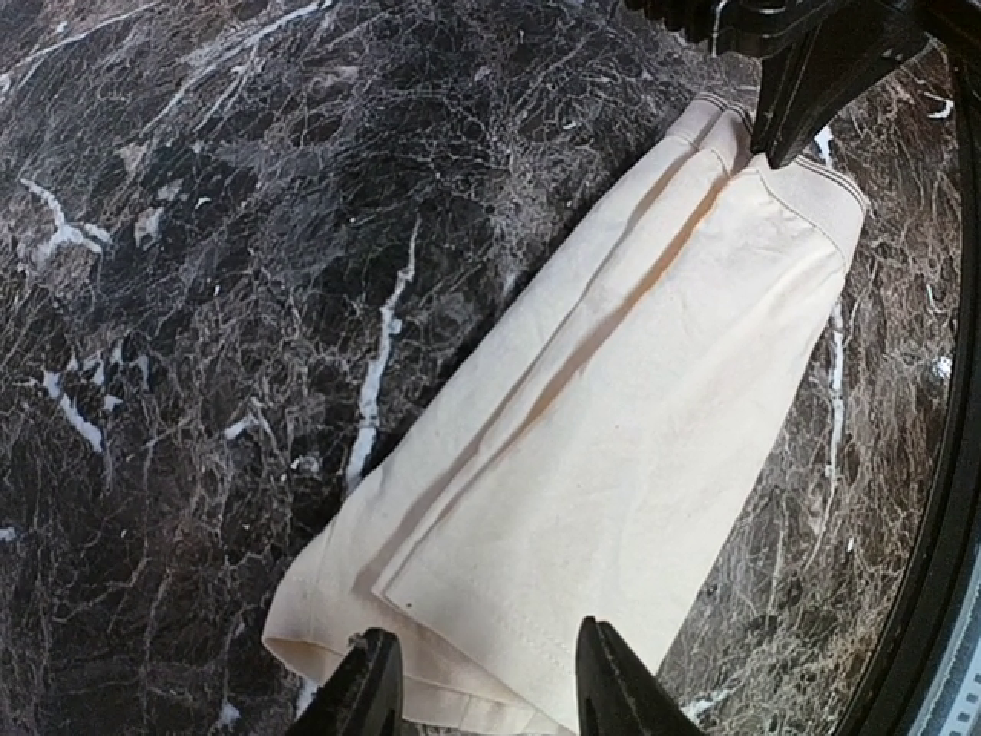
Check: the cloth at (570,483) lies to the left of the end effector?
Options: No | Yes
No
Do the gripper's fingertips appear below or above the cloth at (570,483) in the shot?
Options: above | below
below
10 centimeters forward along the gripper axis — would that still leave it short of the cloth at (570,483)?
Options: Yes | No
No
